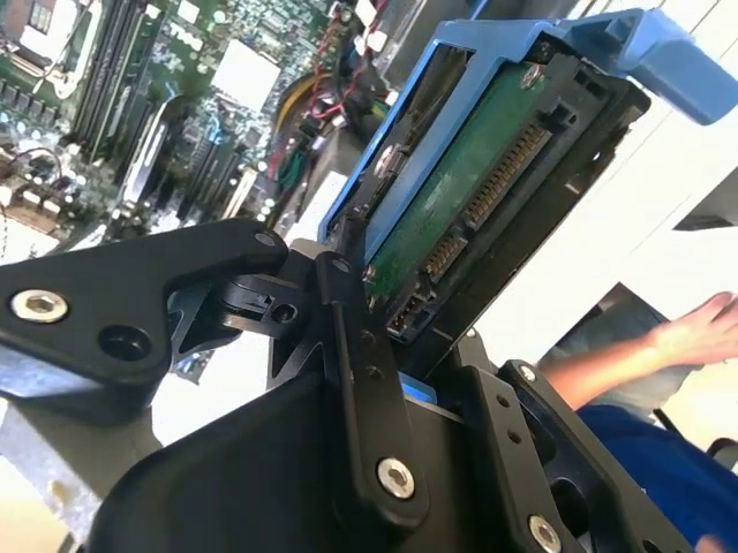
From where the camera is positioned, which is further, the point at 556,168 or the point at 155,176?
the point at 155,176

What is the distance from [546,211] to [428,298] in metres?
0.034

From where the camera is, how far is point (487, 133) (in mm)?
109

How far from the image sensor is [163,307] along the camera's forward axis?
7.7 centimetres

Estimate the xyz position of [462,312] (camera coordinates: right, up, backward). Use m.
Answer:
(0.024, -0.010, -0.114)

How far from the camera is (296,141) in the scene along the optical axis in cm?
41.4

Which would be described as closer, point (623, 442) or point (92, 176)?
point (92, 176)

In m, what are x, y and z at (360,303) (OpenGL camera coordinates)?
(-0.001, -0.007, -0.103)

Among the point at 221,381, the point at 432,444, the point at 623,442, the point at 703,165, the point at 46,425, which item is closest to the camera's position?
the point at 46,425

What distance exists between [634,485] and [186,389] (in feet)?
1.120

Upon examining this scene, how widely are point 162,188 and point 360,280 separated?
390mm

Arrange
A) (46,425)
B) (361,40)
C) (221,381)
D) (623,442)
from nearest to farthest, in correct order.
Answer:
(46,425), (361,40), (221,381), (623,442)

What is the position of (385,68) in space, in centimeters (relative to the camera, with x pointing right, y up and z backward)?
(1.1, 12.2, -27.1)

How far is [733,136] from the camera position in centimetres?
45.6

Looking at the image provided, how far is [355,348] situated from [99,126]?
426 millimetres

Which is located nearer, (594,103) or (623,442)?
(594,103)

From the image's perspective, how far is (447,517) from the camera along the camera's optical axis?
74 millimetres

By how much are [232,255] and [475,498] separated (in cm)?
6.7

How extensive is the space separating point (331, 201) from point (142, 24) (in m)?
0.236

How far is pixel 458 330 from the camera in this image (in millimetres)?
116

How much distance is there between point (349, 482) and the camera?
0.064 meters

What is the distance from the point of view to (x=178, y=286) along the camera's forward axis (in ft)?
0.274

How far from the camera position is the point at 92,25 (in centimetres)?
37.0
